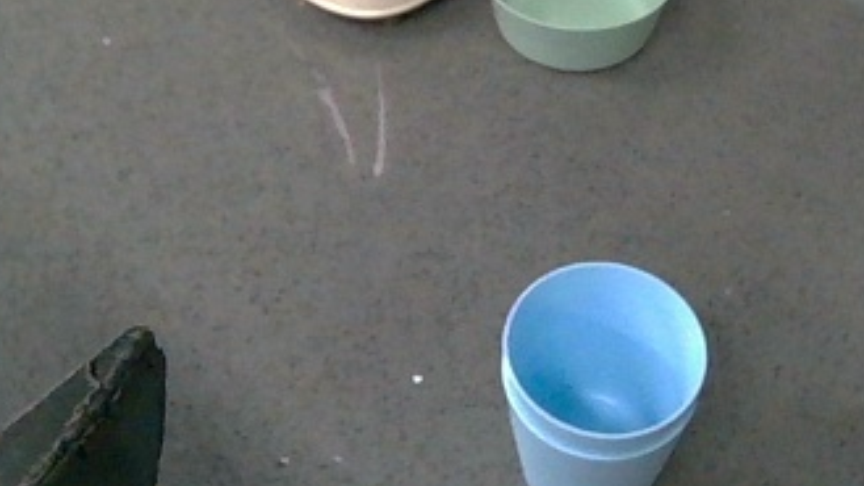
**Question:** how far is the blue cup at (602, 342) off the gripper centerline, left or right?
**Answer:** 1.2 in right

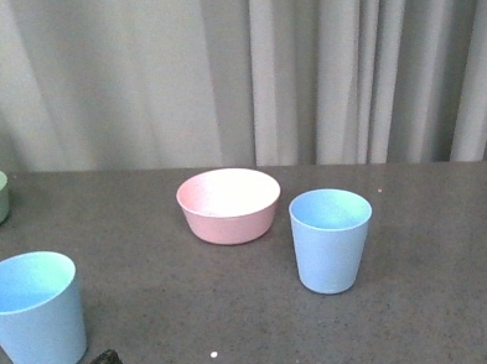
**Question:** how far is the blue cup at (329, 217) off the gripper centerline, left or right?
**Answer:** 1.4 in right

